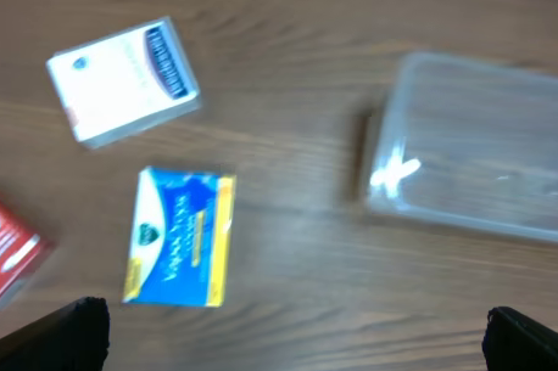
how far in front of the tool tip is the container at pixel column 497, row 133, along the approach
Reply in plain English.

Moving straight along its axis, the tool tip reaches the level of the container at pixel column 497, row 133 after 33.1 cm.

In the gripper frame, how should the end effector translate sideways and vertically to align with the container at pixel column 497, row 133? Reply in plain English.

The alignment correction needed for the container at pixel column 497, row 133 in the end effector's frame is 21.7 cm to the right and 6.7 cm down.

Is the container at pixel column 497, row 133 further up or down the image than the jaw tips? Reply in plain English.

The container at pixel column 497, row 133 is further up in the image.

